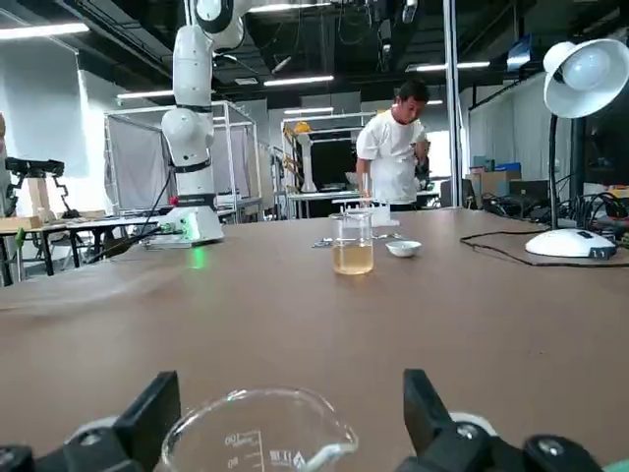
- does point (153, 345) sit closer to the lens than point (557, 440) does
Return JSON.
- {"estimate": false}
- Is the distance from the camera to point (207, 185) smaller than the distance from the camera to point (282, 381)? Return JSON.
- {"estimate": false}
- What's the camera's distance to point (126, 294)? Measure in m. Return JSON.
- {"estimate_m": 0.616}
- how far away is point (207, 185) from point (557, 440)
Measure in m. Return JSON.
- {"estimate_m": 1.140}
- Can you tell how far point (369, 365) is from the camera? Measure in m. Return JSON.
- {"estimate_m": 0.324}
